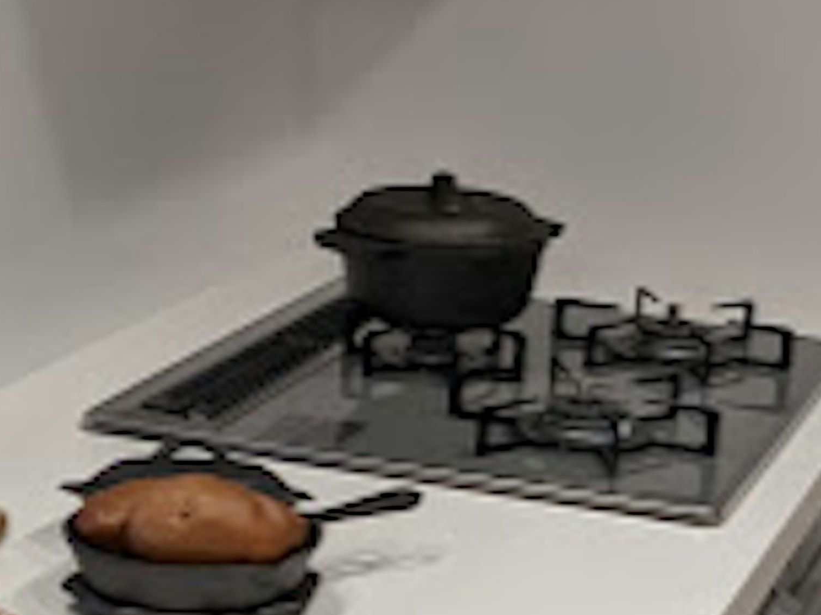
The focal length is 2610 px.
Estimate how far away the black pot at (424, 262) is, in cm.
241.6
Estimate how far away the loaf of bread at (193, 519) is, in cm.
173.1
